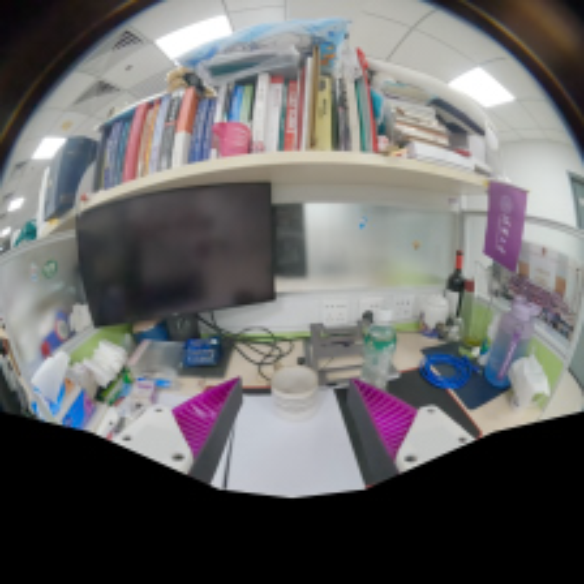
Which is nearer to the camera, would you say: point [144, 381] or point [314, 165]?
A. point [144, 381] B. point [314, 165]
B.
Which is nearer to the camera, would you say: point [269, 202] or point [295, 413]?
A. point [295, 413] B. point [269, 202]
A.
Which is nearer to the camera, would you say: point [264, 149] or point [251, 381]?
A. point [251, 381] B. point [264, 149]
B.
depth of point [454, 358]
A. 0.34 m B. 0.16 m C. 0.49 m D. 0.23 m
C.
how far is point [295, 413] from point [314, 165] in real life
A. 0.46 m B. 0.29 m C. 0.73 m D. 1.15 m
A.
